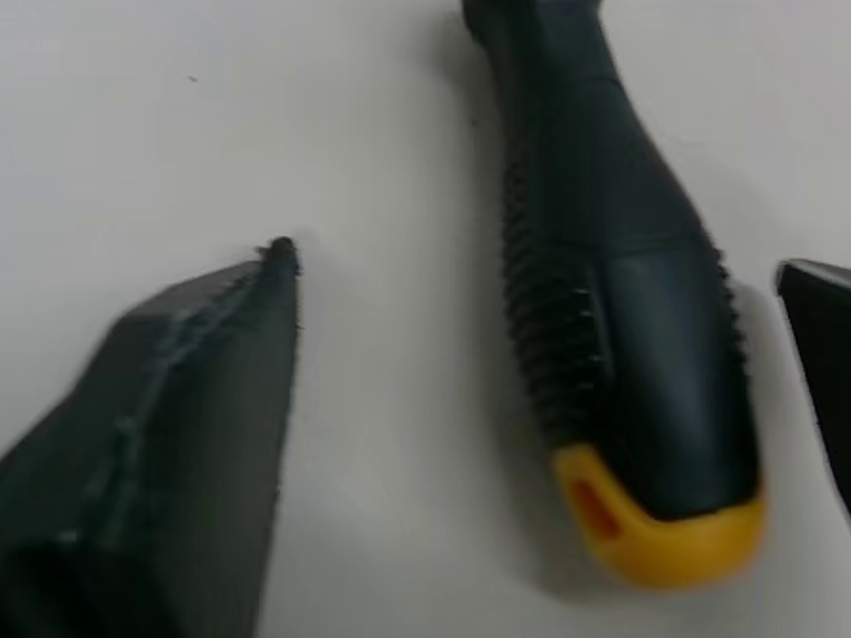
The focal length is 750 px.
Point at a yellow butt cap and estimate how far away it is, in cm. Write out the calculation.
Location: (690, 551)
Endpoints: (570, 503), (752, 554)
Size in pixels = sqrt((752 - 570)^2 + (554 - 503)^2) = 189 px
Physical size ≈ 1.9 cm
Distance from the camera = focal length * physical size / size in pixels = 750 * 1.9 / 189 = 7.5 cm
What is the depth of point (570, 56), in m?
0.097
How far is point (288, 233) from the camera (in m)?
0.101
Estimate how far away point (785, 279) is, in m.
0.095
